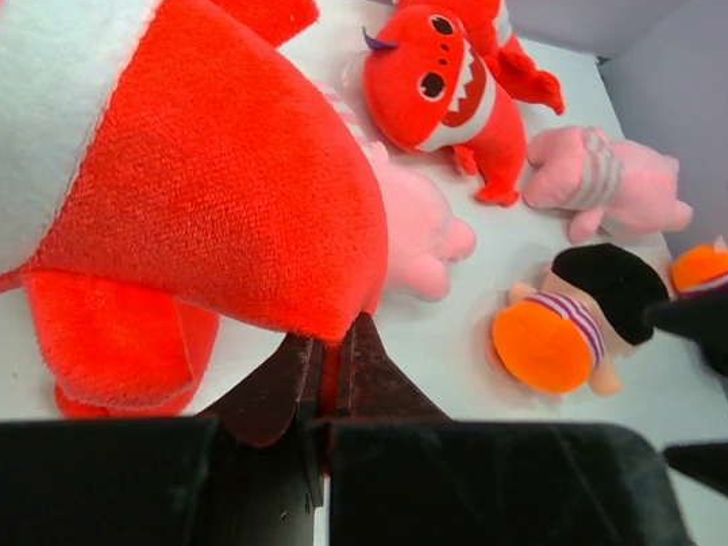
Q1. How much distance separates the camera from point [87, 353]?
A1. Around 10.9 cm

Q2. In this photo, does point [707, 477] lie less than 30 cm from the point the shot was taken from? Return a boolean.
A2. True

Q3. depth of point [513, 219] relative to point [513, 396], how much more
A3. Around 8.0 cm

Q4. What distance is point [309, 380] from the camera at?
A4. Around 9.6 cm

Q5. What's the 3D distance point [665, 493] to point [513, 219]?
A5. Around 55.1 cm

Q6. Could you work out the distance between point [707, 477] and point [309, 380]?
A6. Around 22.1 cm

